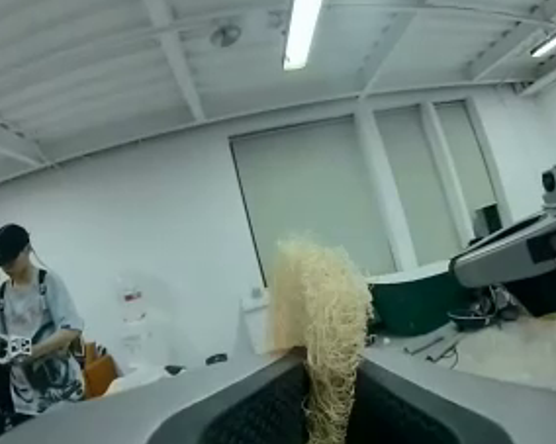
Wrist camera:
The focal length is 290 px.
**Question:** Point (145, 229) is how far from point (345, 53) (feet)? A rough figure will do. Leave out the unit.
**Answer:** 9

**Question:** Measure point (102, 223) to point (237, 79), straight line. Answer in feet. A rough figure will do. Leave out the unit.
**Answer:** 7

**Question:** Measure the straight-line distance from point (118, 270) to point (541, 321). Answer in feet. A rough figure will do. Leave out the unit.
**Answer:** 13

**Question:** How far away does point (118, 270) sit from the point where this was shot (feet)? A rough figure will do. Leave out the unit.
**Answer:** 10

